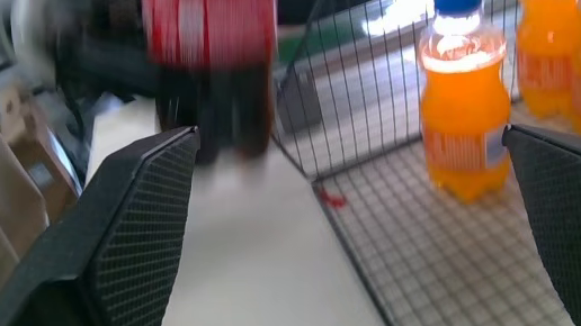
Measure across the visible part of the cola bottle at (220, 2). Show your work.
Physical size ≈ 5.2 cm
Edges: (144, 5), (275, 0)
Apparent size = √((275 - 144)² + (5 - 0)²) = 131 px
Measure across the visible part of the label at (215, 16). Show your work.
Physical size ≈ 5.2 cm
Edges: (144, 23), (276, 11)
Apparent size = √((276 - 144)² + (23 - 11)²) = 133 px
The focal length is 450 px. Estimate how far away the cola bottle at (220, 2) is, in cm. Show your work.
Depth = focal length · physical size / apparent size = 450 · 5.2 / 131 = 17.9 cm
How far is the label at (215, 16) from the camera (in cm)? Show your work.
Depth = focal length · physical size / apparent size = 450 · 5.2 / 133 = 17.6 cm
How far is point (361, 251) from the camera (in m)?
0.319
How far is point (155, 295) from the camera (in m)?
0.073
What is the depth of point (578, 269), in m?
0.074
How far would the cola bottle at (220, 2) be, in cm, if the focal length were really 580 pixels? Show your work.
Depth = focal length · physical size / apparent size = 580 · 5.2 / 131 = 23.0 cm
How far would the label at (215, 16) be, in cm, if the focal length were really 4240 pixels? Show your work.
Depth = focal length · physical size / apparent size = 4240 · 5.2 / 133 = 165.8 cm
